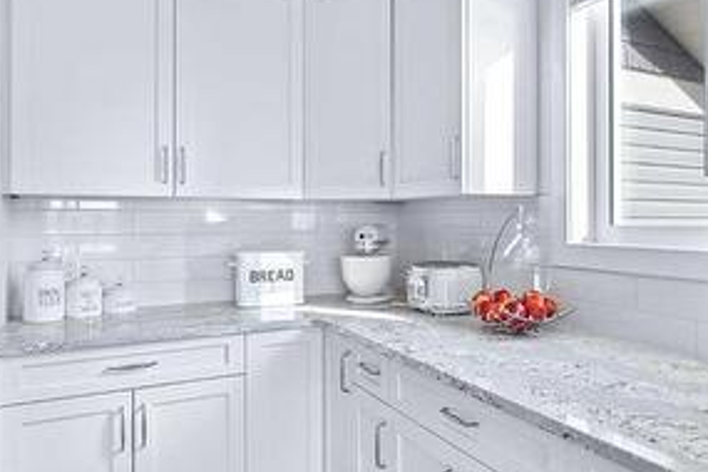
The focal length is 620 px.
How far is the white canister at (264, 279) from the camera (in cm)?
259.6
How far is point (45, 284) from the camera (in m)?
2.221
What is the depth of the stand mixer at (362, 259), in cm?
282.8
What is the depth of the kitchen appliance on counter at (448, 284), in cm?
243.6
